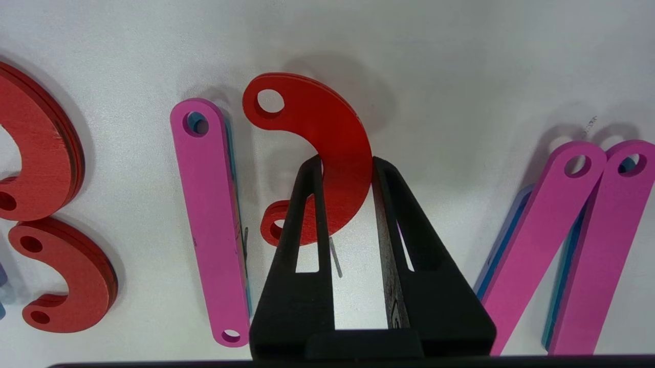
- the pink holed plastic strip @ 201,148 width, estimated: 2 cm.
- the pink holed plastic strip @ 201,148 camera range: 13 cm.
